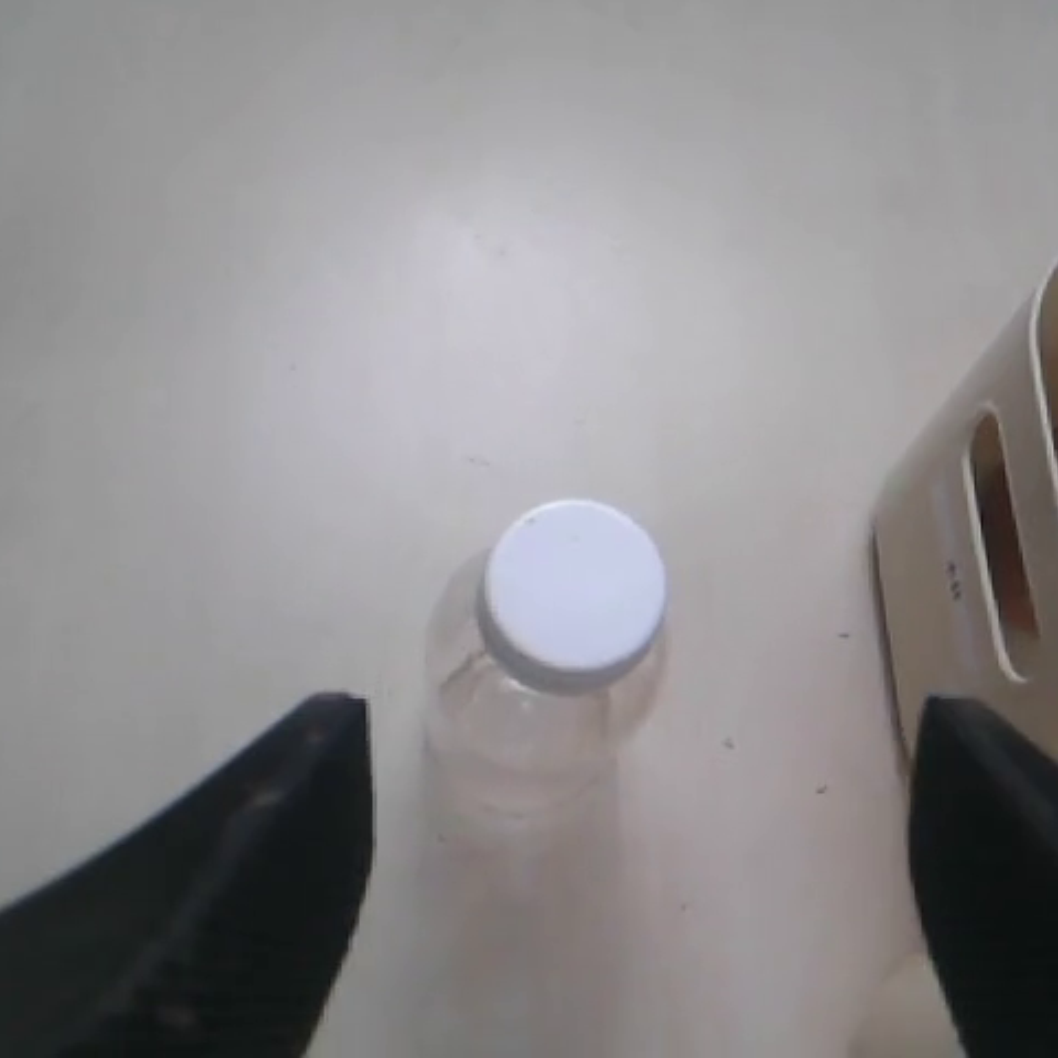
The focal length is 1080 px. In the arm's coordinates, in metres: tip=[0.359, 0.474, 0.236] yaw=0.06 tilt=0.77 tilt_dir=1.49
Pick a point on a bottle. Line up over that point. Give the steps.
Bottle: at (543, 660)
Where the gripper would land: (527, 888)
Error right in the image ≈ -0.007 m
Error up in the image ≈ 0.034 m
Image right, in the arm's axes = (cos(yaw), sin(yaw)) = (cos(0.06), sin(0.06)) = (0.998, 0.060)
Image up, in the arm's axes = (-sin(yaw), cos(yaw)) = (-0.060, 0.998)
Move = error right · image right + error up · image up = -0.007 · (0.998, 0.060) + 0.034 · (-0.060, 0.998) = (-0.009, 0.034) m
Target = tip + move = (0.359, 0.474) + (-0.009, 0.034) = (0.350, 0.508) m
Distance to move = √((-0.009)² + 0.034²) = 0.035 m
Lined up before moving (within 0.02 m)? 0.035 ≥ 0.02, so no
